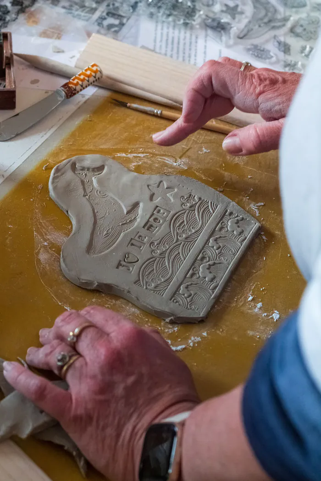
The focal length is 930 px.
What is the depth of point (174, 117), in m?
0.835
